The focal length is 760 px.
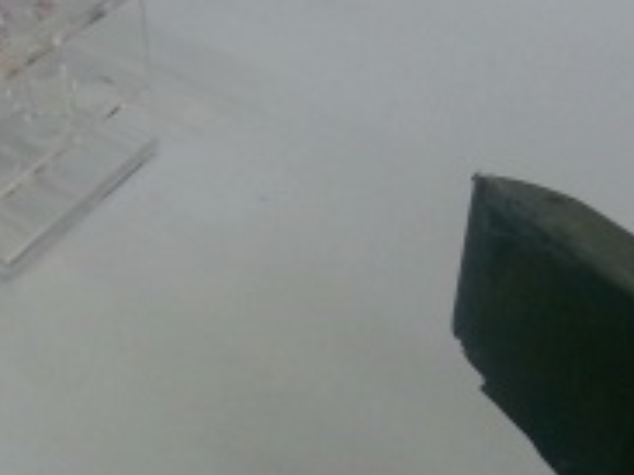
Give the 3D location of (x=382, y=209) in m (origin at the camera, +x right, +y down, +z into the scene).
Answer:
(0.021, -0.010, 0.272)

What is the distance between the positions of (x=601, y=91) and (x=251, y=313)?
0.178 metres

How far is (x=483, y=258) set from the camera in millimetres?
102

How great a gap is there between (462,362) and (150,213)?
0.114m

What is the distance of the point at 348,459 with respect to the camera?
0.676 ft

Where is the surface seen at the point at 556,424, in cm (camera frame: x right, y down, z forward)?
(2.6, 2.1, 9.1)

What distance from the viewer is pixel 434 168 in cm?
28.8

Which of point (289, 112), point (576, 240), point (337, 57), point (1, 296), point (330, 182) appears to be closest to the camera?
point (576, 240)

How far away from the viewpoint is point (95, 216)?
0.259 m

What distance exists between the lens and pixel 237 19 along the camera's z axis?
0.351m

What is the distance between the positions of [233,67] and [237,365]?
5.97 inches

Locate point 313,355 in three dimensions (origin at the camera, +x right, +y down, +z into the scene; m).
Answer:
(-0.002, 0.035, 0.228)

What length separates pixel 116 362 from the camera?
219mm

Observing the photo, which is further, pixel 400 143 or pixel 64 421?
pixel 400 143

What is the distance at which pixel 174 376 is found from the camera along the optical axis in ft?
0.715

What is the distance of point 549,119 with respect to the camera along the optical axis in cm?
31.1

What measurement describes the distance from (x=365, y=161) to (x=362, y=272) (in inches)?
2.13

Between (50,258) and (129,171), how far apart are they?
0.048 metres

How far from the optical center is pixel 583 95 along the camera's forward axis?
12.74 inches

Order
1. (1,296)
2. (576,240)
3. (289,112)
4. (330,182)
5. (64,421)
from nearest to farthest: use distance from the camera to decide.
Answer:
(576,240) → (64,421) → (1,296) → (330,182) → (289,112)

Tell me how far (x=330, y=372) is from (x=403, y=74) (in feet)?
0.497

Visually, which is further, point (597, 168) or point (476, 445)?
point (597, 168)

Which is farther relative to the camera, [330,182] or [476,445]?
[330,182]
